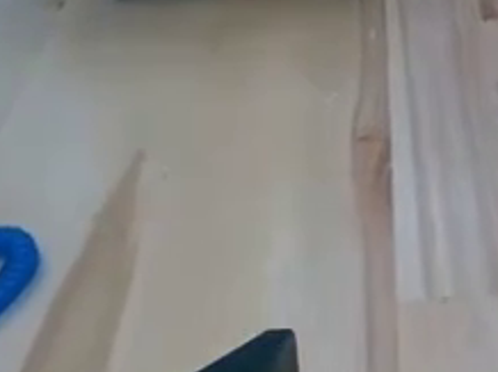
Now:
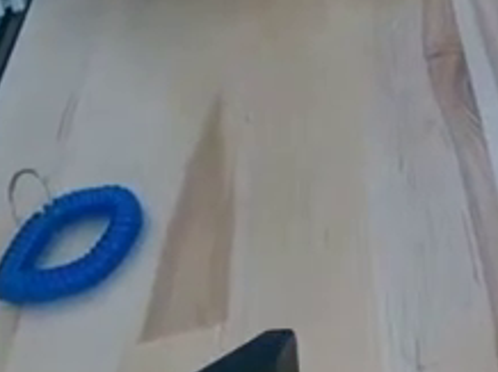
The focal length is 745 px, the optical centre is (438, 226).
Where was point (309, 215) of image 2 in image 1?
[206, 288]
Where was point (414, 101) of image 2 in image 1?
[333, 184]
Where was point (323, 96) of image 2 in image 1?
[245, 164]
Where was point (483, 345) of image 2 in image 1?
out of view
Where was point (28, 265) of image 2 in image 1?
out of view
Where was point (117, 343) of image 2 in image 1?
out of view
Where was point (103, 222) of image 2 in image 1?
out of view
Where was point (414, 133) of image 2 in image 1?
[326, 217]
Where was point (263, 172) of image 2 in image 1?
[170, 235]
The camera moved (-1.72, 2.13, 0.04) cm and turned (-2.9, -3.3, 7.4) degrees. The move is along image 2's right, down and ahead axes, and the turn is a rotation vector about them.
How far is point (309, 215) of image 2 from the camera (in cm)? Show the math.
In image 1: (206, 288)
Lens distortion: small
Without the rotation = (206, 288) rotated by (2.9, 3.3, -7.4) degrees = (260, 276)
Shift in y = 276 − 215 = 61 px
Pixels from centre = 276 − 226 = 50 px
Depth = (focal length × move down − pixels from centre × move ahead) / shift = (745 × 2.13 − 50 × 0.04) / 61 = (1586.85 − 2) / 61 = 1584.85 / 61 = 26.0 cm
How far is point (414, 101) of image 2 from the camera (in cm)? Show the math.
In image 1: (333, 184)
Lens distortion: small
Without the rotation = (333, 184) rotated by (2.9, 3.3, -7.4) degrees = (369, 158)
Shift in y = 158 − 101 = 57 px
Pixels from centre = 158 − 226 = -68 px
Depth = (focal length × move down − pixels from centre × move ahead) / shift = (745 × 2.13 − (-68) × 0.04) / 57 = (1586.85 − (-2.72)) / 57 = 1589.57 / 57 = 27.9 cm
